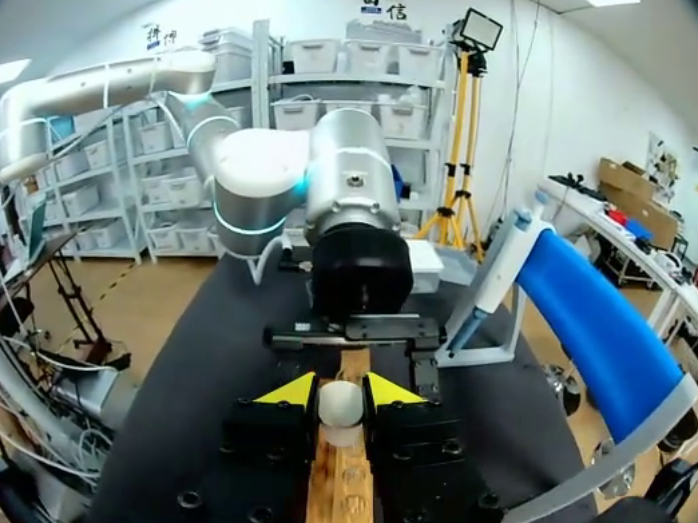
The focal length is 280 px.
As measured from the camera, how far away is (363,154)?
0.908ft

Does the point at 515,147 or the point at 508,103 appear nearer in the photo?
the point at 508,103

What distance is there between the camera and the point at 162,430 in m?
0.284

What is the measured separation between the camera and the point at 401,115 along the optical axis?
151.3 centimetres

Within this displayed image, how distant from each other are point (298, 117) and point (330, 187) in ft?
5.004

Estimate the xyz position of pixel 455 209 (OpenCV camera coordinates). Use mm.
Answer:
(821, -408, 2054)

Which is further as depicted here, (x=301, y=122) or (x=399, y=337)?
(x=301, y=122)

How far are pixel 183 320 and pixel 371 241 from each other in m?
0.487

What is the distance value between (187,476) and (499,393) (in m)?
0.465

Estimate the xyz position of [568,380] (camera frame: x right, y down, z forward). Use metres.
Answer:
(1.187, 0.617, 1.066)

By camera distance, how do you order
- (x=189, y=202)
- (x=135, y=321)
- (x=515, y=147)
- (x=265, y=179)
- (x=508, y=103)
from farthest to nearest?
(x=515, y=147) → (x=508, y=103) → (x=189, y=202) → (x=135, y=321) → (x=265, y=179)

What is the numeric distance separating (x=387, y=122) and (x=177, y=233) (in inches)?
68.81

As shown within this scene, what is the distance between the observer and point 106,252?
206.0 centimetres

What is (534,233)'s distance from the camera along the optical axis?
9.62 inches

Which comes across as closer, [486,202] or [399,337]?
[399,337]

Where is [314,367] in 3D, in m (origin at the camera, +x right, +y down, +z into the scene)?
(-0.054, 0.167, 0.422)

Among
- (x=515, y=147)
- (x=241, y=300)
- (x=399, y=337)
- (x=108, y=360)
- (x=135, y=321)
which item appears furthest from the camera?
(x=515, y=147)

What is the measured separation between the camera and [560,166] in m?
2.131

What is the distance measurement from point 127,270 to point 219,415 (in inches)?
98.22

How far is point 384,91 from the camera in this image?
5.910 feet

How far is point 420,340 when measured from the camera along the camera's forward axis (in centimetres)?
20.7

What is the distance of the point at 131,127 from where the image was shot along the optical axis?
1.694 m

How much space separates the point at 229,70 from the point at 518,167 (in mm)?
2494
